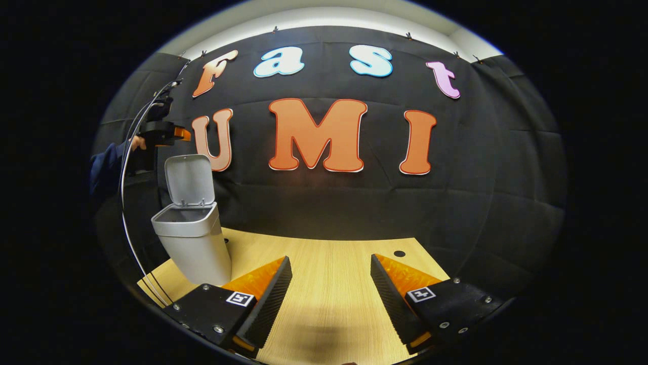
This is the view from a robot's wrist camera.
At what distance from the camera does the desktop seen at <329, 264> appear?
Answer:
22.0 in
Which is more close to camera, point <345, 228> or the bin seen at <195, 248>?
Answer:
The bin seen at <195, 248>
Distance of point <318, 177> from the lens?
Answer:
24.5 in
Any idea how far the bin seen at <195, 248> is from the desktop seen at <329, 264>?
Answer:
18.7 in
